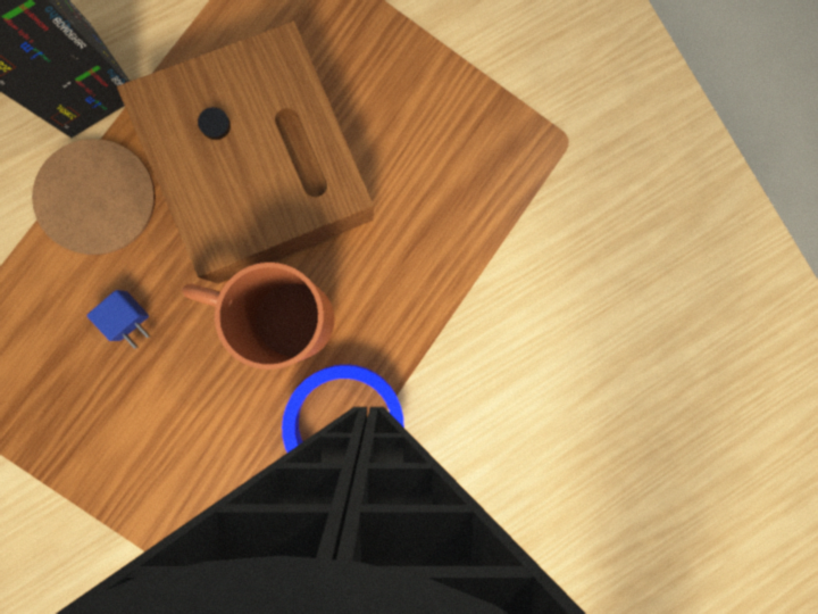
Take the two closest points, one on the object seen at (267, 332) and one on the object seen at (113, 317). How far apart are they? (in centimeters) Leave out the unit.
5.9

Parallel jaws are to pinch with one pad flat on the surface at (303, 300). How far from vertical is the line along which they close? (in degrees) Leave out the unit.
0

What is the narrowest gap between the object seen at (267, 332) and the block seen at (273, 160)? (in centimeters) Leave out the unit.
0.6

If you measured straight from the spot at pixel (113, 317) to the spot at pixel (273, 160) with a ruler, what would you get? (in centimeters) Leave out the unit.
17.4

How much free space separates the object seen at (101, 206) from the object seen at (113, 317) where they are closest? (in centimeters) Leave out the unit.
3.4

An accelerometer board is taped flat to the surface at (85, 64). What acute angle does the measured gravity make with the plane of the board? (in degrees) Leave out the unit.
0

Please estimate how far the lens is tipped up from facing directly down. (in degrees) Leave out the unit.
5

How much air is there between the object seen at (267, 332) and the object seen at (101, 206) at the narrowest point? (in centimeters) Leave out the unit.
8.7

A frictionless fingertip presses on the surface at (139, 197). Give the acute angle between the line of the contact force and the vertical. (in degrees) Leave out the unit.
0

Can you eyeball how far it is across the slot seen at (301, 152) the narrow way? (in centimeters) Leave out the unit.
1.8

